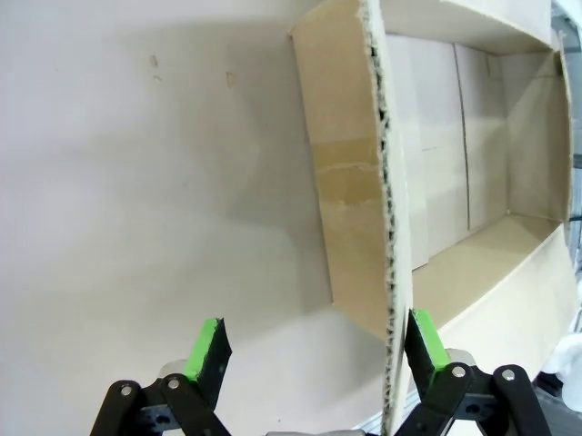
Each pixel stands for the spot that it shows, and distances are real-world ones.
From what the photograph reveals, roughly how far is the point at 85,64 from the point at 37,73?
0.122 ft

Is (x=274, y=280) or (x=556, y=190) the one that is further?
(x=556, y=190)

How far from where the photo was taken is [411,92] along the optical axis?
303mm

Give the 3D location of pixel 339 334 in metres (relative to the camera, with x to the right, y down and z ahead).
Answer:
(0.049, 0.113, 0.318)

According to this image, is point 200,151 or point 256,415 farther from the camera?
point 256,415

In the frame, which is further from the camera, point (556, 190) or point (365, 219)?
point (556, 190)

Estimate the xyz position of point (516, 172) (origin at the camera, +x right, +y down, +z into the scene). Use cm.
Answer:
(33.6, -7.6, 40.7)

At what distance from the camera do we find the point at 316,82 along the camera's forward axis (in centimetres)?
22.5

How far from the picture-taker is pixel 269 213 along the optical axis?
0.853 feet

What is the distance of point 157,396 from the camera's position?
0.095m

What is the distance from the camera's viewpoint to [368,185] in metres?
0.199

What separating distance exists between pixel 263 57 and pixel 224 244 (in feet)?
0.488

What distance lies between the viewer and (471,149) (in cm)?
36.6

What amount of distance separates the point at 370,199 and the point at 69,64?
0.224 meters

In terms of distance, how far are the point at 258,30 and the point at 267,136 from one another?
87 millimetres

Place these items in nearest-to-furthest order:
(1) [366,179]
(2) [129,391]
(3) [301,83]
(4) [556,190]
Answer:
1. (2) [129,391]
2. (1) [366,179]
3. (3) [301,83]
4. (4) [556,190]

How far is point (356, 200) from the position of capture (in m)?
0.219

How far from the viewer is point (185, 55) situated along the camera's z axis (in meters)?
0.208

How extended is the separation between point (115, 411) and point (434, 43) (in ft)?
1.357

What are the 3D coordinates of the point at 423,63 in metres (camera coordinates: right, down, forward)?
(0.143, -0.173, 0.309)

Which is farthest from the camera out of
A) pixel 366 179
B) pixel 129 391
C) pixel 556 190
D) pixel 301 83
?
pixel 556 190

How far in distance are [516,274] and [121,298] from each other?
371 mm

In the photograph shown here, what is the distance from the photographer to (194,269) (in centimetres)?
24.0
